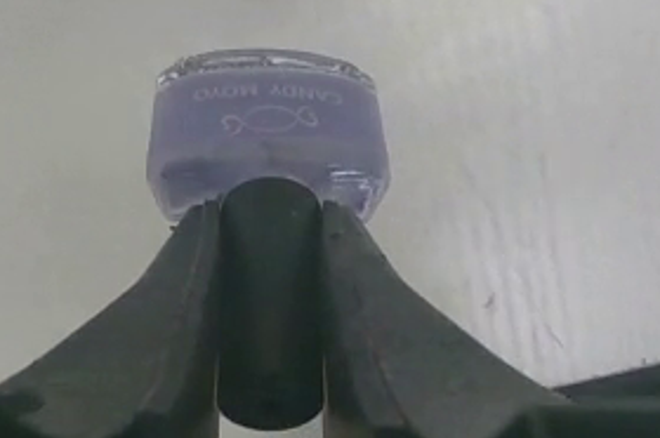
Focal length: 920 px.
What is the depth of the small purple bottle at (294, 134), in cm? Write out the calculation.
Physical span ≈ 4.0 cm
Edges: (151, 136), (382, 133)
Apparent span = √((382 - 151)² + (136 - 133)²) = 231 px
Distance = focal length · physical span / apparent span = 920 · 4.0 / 231 = 15.9 cm
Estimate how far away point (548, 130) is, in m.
0.256
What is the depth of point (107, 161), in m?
0.256
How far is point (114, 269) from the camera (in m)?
0.272
